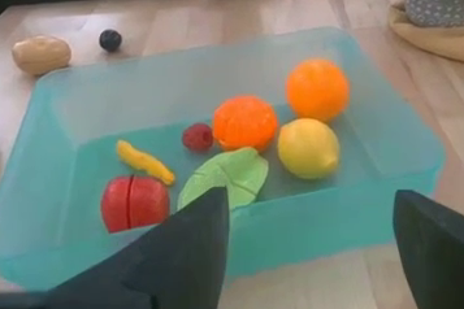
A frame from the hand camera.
**Which side of the small red berry at (196, 138), left or right in the camera view, faces away from the lemon at (307, 140)?**
left

**Which should a helper touch first if told to work through the objects from right to left in this photo, the small red berry at (196, 138) or the lemon at (307, 140)?**
the lemon

